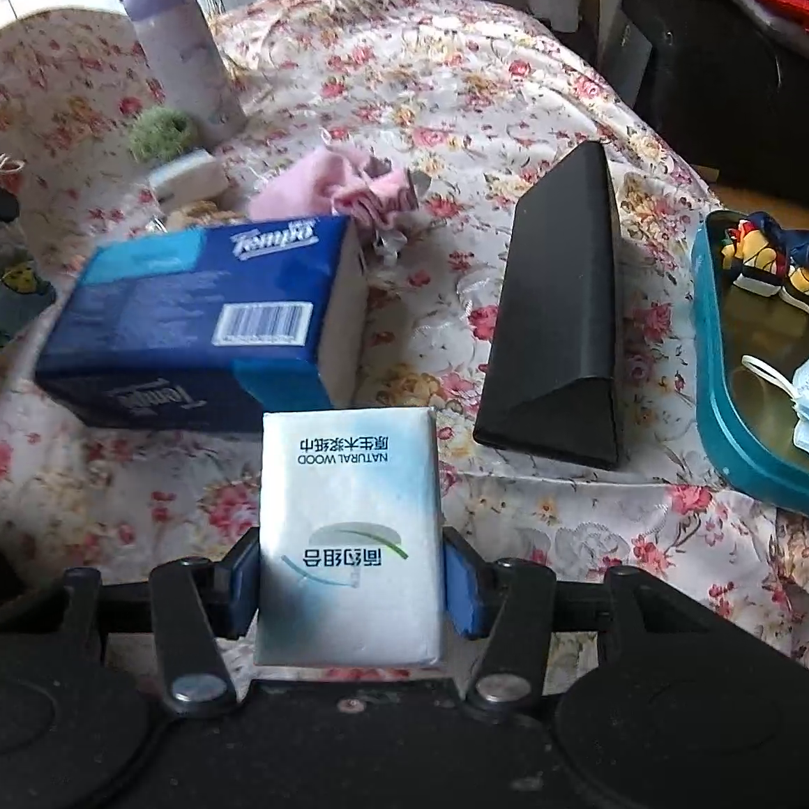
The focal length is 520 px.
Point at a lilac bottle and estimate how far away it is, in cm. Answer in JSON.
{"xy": [160, 4], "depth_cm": 30.5}
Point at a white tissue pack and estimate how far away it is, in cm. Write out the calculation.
Location: (350, 505)
Edges: (260, 536), (440, 538)
Apparent size = √((440 − 260)² + (538 − 536)²) = 180 px
True size ≈ 4.3 cm
Depth = focal length × true size ÷ apparent size = 520 × 4.3 ÷ 180 = 12.4 cm
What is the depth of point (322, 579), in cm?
11.6
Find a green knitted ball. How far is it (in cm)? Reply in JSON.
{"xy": [160, 133], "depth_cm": 37.9}
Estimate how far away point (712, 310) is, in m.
0.212
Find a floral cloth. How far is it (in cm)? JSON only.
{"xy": [455, 89], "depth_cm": 39.9}
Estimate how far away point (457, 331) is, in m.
0.253
